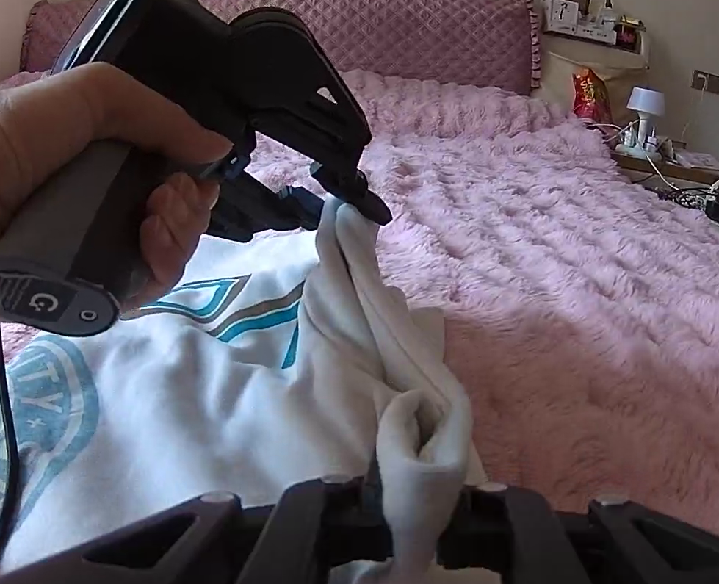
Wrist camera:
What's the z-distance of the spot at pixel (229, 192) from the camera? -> Roughly 0.254m from the viewpoint.
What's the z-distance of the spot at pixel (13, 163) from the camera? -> Roughly 0.132m from the viewpoint.
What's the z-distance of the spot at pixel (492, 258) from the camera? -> Roughly 0.508m from the viewpoint.
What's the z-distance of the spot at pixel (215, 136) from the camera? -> Roughly 0.193m from the viewpoint.
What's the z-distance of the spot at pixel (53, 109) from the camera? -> Roughly 0.139m from the viewpoint.
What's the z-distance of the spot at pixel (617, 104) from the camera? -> Roughly 1.747m from the viewpoint.
